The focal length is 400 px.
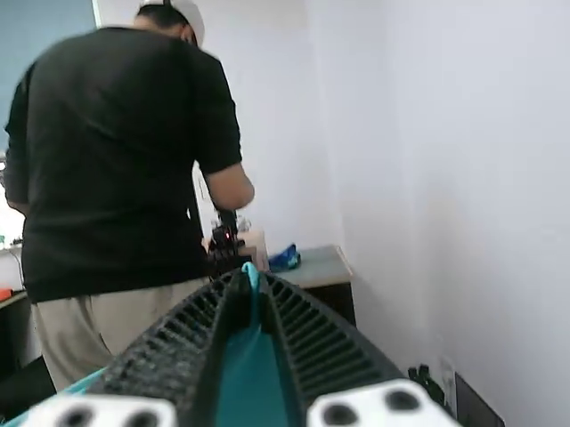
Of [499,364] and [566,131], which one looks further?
[499,364]

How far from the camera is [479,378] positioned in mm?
920

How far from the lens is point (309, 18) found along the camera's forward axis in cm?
128.2

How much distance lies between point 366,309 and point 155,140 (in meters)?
0.924

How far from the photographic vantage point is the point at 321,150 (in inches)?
53.35

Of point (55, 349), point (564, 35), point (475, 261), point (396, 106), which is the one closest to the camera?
point (564, 35)

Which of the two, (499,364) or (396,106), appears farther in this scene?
(396,106)

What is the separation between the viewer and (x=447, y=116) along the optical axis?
833 millimetres

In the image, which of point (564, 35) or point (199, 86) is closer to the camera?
point (564, 35)

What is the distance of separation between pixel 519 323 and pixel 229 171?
0.607m

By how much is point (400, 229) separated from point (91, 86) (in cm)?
88.8

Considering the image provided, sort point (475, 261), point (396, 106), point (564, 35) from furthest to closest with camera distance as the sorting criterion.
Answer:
point (396, 106), point (475, 261), point (564, 35)

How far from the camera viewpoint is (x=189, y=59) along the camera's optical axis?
73.5cm

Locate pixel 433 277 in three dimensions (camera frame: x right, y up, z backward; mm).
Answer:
(400, -181, -1061)

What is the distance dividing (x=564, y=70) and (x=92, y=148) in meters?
0.705

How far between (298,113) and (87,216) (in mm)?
840

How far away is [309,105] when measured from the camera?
4.380 feet

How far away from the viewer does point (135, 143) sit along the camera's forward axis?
2.256 ft

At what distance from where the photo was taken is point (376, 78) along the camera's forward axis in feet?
3.749

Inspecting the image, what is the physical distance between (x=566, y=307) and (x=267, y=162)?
0.973m

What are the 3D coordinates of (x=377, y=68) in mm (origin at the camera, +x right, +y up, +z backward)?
(271, 389, -1134)

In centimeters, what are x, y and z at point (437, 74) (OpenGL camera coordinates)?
(32.6, 27.7, -84.0)

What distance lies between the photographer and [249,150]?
1404 millimetres
